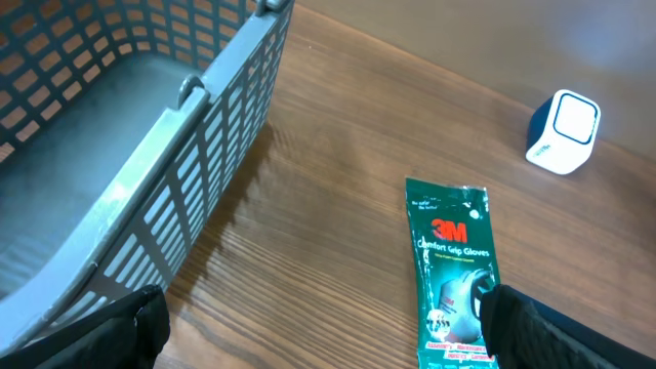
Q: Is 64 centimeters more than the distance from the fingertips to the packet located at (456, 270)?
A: Yes.
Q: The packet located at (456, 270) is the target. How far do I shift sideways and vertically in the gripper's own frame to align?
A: 17.3 centimeters to the right / 23.2 centimeters down.
